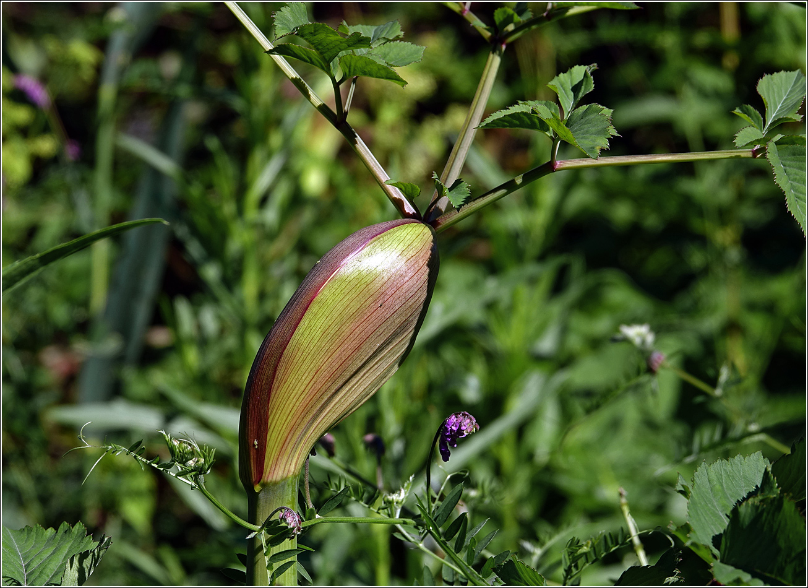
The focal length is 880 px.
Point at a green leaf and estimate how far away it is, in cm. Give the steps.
Position in the image: (721, 492)
Endpoints: (691, 535), (758, 451)
Size in pixels = sqrt((758 - 691)**2 + (535 - 451)**2) = 107 px
Real size ~ 4.3 cm
Distance = focal length * real size / size in pixels = 880 * 4.3 / 107 = 35.4 cm
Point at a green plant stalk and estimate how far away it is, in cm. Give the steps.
Position in the image: (581, 163)
Endpoints: (432, 221), (758, 149)
Size in pixels = sqrt((758 - 432)**2 + (221 - 149)**2) = 334 px
Real size ~ 13.0 cm
Distance = focal length * real size / size in pixels = 880 * 13.0 / 334 = 34.3 cm
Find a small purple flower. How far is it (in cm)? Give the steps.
Position in the image: (456, 431)
Endpoints: (440, 456), (469, 414)
Size in pixels = sqrt((469 - 440)**2 + (456 - 414)**2) = 51 px
Real size ~ 2.1 cm
Distance = focal length * real size / size in pixels = 880 * 2.1 / 51 = 36.2 cm
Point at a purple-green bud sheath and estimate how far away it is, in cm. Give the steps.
Position in the image: (334, 345)
Endpoints: (242, 481), (419, 221)
Size in pixels = sqrt((419 - 242)**2 + (481 - 221)**2) = 315 px
Real size ~ 12.2 cm
Distance = focal length * real size / size in pixels = 880 * 12.2 / 315 = 34.1 cm
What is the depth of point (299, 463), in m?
0.36
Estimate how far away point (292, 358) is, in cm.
34.0
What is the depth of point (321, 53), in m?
0.35
